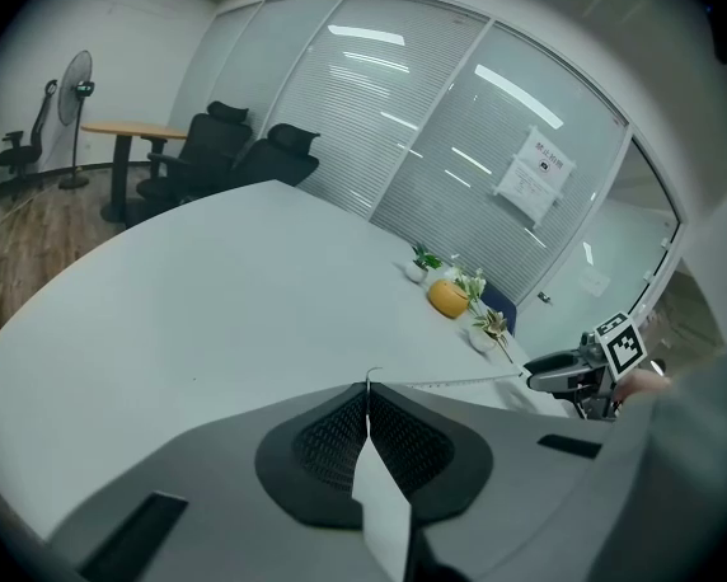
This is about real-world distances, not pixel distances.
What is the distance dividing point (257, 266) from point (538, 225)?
1339 millimetres

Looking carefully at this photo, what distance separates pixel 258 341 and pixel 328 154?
132.3 cm

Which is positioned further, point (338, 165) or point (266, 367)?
point (338, 165)

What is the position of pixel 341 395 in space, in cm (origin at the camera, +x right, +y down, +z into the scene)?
(-1.1, 5.2, 8.8)

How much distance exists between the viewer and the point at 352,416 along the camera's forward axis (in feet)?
0.287

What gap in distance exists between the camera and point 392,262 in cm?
55.5

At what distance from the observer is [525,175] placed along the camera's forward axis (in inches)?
30.26

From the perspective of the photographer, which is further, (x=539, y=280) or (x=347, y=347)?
(x=539, y=280)

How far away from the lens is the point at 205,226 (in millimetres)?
251

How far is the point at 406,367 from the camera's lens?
0.234 m

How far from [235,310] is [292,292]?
3.13 inches

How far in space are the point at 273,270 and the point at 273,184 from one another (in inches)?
23.70

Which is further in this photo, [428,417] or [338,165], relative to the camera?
[338,165]

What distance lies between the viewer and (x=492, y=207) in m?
0.913

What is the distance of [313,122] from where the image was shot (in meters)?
1.033

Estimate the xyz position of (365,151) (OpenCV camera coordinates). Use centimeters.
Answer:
(1.0, -84.9, 101.6)

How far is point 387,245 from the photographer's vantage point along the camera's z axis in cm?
68.7

